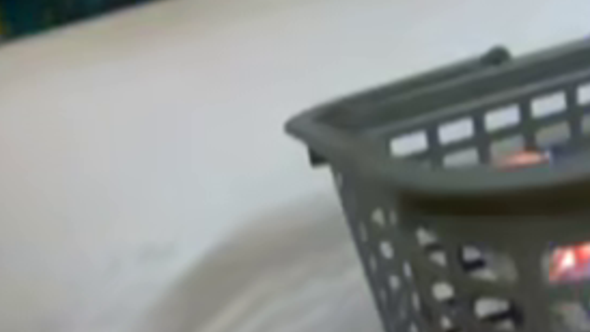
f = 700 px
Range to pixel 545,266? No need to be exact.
About 27cm.
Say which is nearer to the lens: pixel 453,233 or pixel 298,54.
Pixel 453,233.
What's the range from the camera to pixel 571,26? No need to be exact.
About 67cm.
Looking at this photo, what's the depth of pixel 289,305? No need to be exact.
About 66cm.
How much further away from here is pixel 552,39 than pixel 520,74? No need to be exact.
About 13cm.
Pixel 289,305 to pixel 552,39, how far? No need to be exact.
About 34cm.
